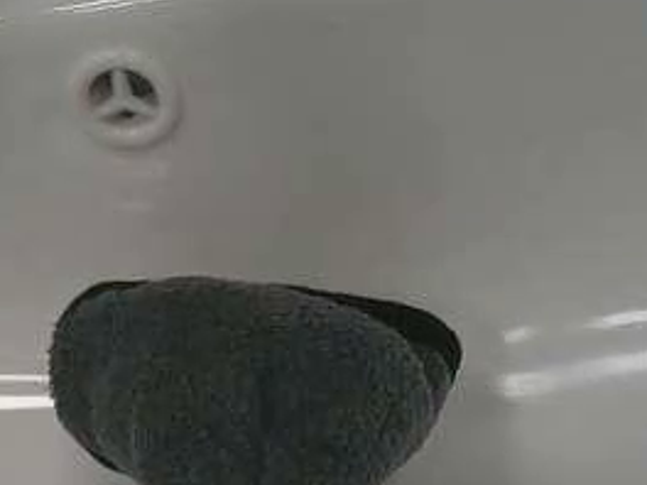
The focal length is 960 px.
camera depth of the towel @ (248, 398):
17 centimeters
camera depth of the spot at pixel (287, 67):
25 centimeters
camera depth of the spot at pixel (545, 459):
25 centimeters
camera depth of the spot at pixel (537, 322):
27 centimeters
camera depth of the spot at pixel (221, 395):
17 centimeters
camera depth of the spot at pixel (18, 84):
25 centimeters
